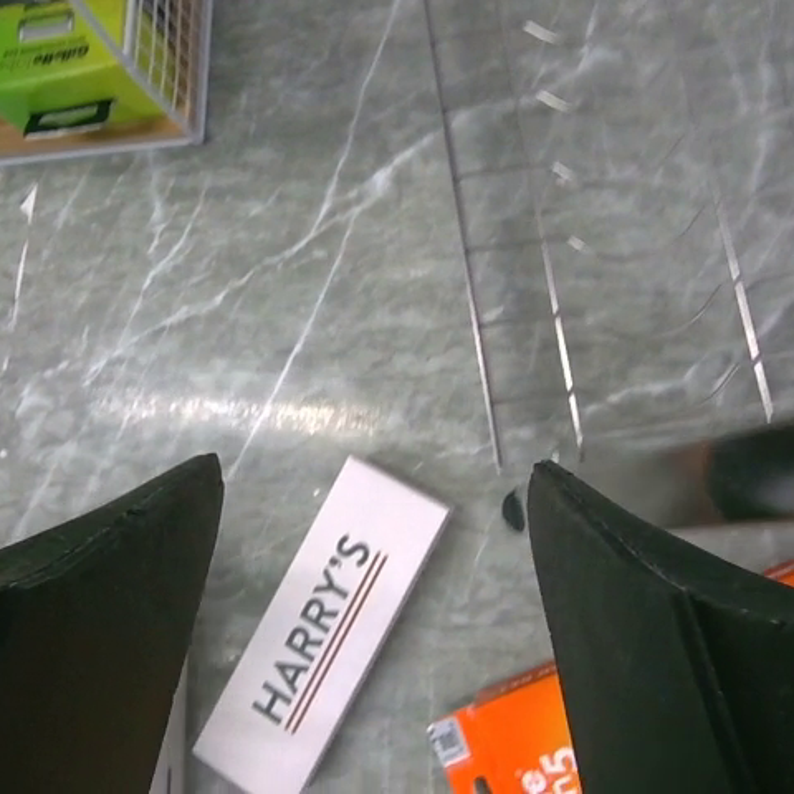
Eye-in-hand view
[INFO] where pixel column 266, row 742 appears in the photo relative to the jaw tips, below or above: Below
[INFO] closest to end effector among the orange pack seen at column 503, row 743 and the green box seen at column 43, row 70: The orange pack
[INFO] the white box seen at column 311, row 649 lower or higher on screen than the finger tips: Lower
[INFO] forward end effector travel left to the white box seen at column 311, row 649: 0.024 meters
